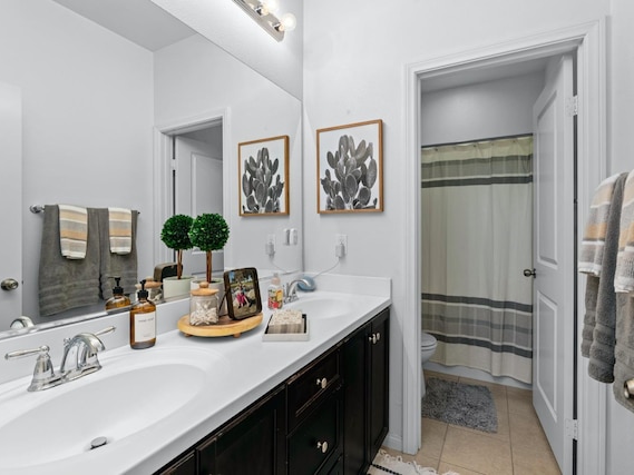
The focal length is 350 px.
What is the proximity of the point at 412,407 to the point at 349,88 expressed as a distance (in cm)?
177

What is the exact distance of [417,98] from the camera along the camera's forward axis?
6.04 ft

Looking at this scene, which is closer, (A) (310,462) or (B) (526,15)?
(A) (310,462)

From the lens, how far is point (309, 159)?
7.01 feet

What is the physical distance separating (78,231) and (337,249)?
1.26 m

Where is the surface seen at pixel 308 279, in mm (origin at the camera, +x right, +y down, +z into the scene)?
(-51, 249, 2083)

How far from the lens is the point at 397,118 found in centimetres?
184

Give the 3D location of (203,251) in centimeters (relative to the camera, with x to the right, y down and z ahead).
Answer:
(-47, 6, 149)

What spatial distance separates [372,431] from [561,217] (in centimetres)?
137

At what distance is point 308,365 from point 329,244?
1009 mm

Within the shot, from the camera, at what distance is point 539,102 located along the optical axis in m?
2.03

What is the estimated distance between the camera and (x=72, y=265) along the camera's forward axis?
1.08 meters

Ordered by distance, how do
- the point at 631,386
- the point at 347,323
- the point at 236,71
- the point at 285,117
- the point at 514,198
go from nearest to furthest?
the point at 631,386, the point at 347,323, the point at 236,71, the point at 285,117, the point at 514,198

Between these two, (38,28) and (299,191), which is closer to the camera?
(38,28)

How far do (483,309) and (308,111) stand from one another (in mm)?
1944

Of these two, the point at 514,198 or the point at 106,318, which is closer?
the point at 106,318

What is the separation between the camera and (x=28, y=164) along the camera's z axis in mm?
974

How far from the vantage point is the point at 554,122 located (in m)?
1.75

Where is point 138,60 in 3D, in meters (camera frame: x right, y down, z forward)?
(-0.62, -0.62, 1.24)

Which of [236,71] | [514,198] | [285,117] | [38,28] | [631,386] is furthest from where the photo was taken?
[514,198]

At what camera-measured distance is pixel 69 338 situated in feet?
3.36

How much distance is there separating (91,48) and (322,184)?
1232mm

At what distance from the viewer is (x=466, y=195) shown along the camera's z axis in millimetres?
2728
